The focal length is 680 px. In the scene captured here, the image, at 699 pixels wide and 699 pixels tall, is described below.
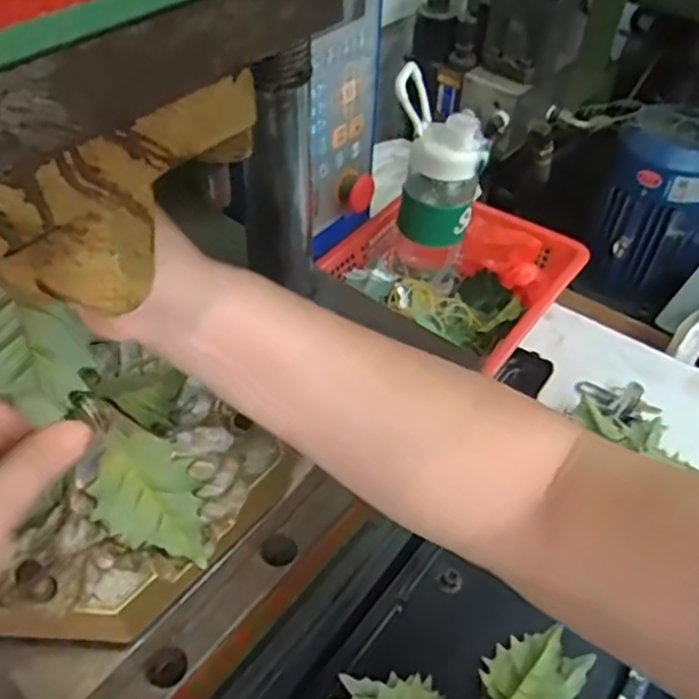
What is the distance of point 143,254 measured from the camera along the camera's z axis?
20.8 cm

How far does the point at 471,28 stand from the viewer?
1.138 m

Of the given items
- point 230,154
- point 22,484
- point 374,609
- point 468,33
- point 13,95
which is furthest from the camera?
point 468,33

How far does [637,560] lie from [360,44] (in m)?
0.519

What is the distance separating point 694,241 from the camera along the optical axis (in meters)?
1.217

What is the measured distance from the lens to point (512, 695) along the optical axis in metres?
0.456

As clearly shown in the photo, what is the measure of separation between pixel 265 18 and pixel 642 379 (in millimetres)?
634

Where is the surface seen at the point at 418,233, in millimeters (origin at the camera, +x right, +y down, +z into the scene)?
(75, -125, 740)

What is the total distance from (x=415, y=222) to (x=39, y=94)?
596 mm

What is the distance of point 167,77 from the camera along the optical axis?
7.25 inches

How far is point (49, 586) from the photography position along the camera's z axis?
1.012ft

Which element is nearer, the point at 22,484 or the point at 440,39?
the point at 22,484

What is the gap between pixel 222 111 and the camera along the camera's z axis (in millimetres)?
205

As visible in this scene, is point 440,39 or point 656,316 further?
point 656,316

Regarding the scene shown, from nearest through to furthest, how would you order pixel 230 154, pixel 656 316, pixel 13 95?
pixel 13 95 < pixel 230 154 < pixel 656 316

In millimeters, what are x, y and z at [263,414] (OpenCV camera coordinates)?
(-40, 30, 318)

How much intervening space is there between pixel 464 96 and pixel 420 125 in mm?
557

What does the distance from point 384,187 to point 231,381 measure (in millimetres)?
1002

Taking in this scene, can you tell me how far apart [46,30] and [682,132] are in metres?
1.153

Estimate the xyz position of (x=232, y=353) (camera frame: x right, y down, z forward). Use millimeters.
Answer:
(-52, 2, 301)

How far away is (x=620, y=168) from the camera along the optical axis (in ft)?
3.870

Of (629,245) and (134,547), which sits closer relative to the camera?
(134,547)

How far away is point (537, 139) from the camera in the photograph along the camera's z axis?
120.2 cm
